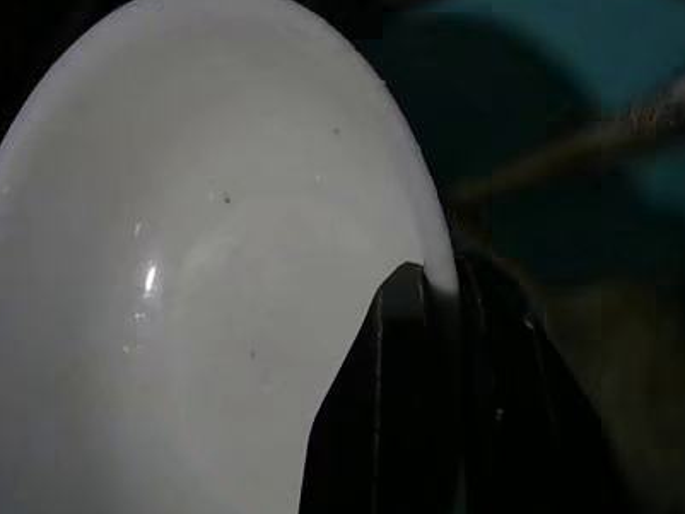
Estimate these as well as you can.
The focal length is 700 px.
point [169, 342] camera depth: 17.6 centimeters.
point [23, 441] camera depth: 17.2 centimeters.
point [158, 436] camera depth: 17.6 centimeters.
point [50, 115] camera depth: 15.1 centimeters.
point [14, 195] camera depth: 15.9 centimeters.
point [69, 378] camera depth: 17.9 centimeters.
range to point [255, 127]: 14.7 centimeters.
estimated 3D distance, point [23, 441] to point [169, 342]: 4.0 centimeters.
